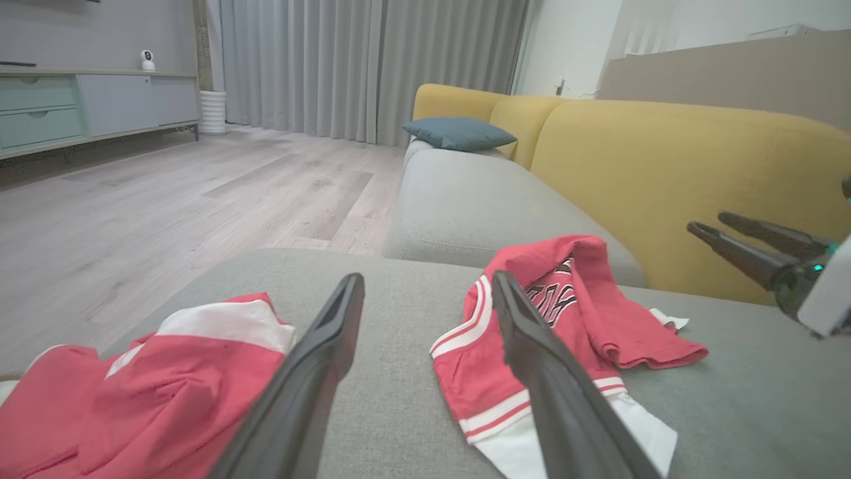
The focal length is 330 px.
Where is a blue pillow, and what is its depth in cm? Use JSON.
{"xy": [459, 132], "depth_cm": 167.3}
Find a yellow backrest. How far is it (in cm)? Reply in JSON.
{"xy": [665, 167], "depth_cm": 73.3}
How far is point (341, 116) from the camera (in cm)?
353.6
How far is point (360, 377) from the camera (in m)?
0.271
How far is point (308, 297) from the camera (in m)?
0.370
